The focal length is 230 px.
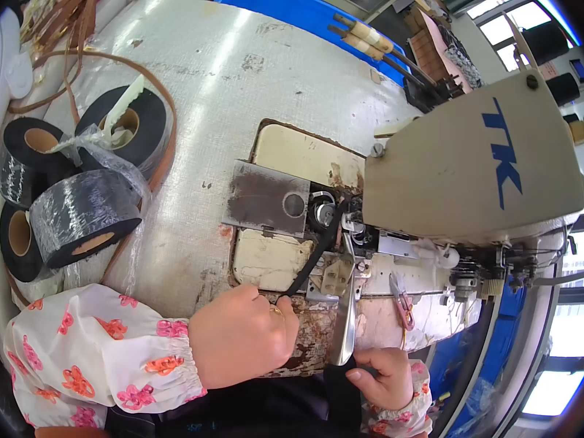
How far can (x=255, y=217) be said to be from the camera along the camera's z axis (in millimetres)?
213

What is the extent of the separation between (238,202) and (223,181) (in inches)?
0.97

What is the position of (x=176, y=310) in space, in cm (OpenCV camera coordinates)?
(-10.6, 8.6, 17.5)

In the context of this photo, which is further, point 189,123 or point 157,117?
point 189,123

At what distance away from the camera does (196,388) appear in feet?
0.356

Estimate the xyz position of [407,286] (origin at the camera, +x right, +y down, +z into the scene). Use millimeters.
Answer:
(176, 102, 298)

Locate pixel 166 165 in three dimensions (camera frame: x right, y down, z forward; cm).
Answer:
(-11.3, -4.9, 17.7)

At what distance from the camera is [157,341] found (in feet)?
0.359

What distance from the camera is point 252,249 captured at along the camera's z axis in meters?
0.210

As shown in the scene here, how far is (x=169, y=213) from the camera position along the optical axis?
18.2 centimetres

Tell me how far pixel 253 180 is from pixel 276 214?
1.60 inches

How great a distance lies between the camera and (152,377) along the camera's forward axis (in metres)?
0.095

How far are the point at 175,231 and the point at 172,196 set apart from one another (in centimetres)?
3.2

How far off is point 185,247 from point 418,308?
0.361 meters

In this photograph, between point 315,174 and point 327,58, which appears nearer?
point 315,174

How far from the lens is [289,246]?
0.225 m

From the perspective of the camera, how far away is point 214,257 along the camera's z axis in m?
0.197

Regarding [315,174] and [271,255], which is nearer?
[271,255]

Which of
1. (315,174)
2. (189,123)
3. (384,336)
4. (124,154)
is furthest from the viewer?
(384,336)

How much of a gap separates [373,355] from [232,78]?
1.106ft

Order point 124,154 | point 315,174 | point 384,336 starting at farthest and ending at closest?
point 384,336 > point 315,174 > point 124,154

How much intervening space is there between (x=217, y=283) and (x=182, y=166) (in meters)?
0.115

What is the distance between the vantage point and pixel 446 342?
125.4 centimetres
